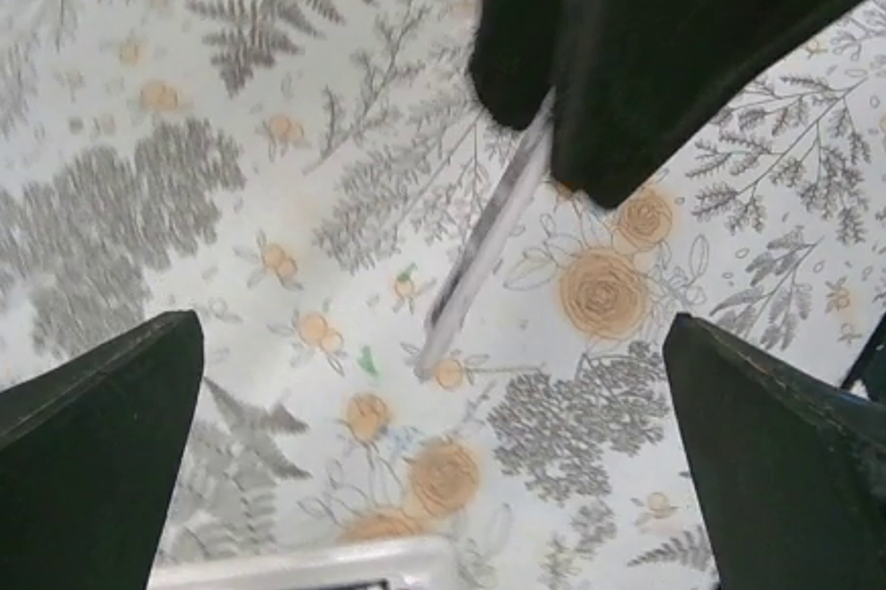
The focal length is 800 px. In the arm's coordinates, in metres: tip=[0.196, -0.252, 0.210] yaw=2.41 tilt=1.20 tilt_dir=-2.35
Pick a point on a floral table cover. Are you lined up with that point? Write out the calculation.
Floral table cover: pixel (147, 82)
Spot straight below the gripper: (380, 423)
Offset right in the image ≈ -0.112 m
Offset up in the image ≈ 0.151 m
Image right, in the arm's axes = (cos(yaw), sin(yaw)) = (cos(2.41), sin(2.41)) = (-0.744, 0.668)
Image up, in the arm's axes = (-sin(yaw), cos(yaw)) = (-0.668, -0.744)
Move = offset right * image right + offset up * image up = -0.112 * (-0.744, 0.668) + 0.151 * (-0.668, -0.744) = (-0.018, -0.187) m
Target = tip + move = (0.196, -0.252) + (-0.018, -0.187) = (0.178, -0.439) m
Length of the move = sqrt((-0.018)^2 + (-0.187)^2) = 0.188 m
Lined up (within 0.02 m)? 0.188 >= 0.02, so no
